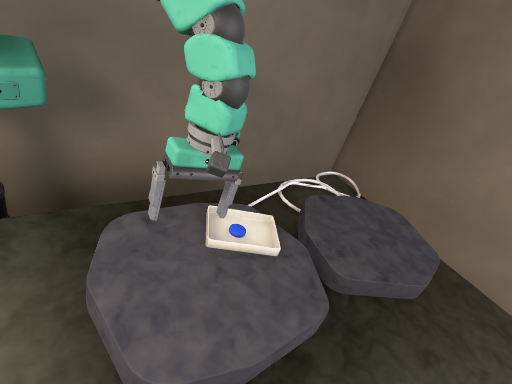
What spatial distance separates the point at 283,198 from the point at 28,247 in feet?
2.396

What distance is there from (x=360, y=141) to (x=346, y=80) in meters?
0.502

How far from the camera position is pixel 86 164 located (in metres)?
1.475

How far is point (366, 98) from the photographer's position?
2336 mm

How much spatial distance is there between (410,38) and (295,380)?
2.145 m

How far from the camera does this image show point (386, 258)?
0.932 metres

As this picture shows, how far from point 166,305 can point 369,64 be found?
2.087 metres

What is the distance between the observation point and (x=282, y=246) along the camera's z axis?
82.9cm

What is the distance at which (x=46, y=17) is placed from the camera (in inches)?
42.80

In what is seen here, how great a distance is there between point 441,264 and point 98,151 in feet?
4.796

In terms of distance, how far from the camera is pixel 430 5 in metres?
1.928

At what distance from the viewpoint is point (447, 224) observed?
1999mm

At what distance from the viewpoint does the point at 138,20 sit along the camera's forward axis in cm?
124.3

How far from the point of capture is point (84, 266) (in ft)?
2.291

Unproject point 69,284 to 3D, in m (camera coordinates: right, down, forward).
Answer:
(-0.378, 0.187, 0.655)

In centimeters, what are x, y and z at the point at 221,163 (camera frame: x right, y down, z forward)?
(-4.3, -3.6, 40.6)

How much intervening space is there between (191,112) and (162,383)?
16.00 inches

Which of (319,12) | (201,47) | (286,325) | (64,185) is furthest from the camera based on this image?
(319,12)

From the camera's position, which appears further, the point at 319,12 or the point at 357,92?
the point at 357,92

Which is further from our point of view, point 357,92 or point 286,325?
point 357,92

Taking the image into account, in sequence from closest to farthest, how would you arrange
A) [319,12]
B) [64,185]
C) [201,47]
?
1. [201,47]
2. [64,185]
3. [319,12]

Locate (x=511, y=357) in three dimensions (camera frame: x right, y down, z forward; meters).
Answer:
(0.663, 0.429, 0.838)

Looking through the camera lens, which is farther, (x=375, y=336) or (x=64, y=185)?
(x=64, y=185)
